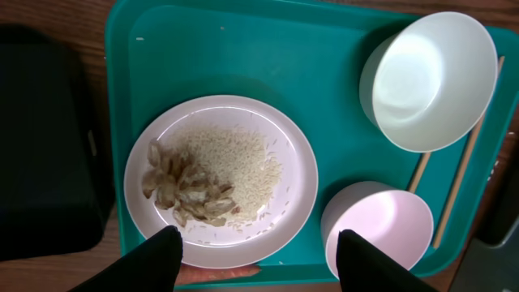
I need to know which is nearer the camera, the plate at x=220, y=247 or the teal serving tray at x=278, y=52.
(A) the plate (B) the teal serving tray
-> (B) the teal serving tray
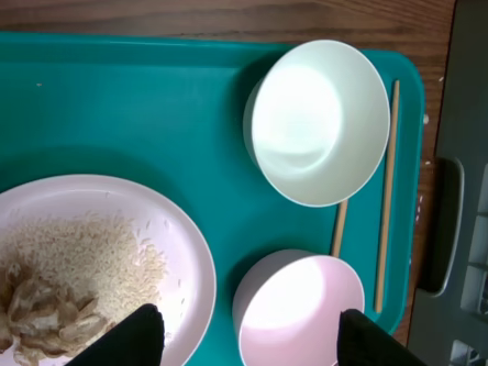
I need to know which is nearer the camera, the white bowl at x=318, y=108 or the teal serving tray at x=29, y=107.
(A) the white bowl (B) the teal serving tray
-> (B) the teal serving tray
